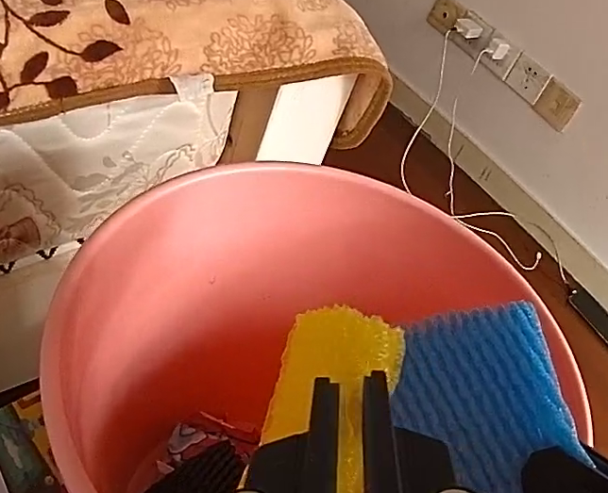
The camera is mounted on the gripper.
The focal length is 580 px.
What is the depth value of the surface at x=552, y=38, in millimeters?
roughly 1091 millimeters
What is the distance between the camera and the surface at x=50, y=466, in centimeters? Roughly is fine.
roughly 37 centimeters
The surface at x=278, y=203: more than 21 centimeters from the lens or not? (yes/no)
yes
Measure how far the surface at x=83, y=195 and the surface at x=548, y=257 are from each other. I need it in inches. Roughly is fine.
roughly 41 inches
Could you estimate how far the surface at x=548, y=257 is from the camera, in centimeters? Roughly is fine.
roughly 120 centimeters
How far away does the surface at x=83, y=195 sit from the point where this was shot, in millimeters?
roughly 448 millimeters
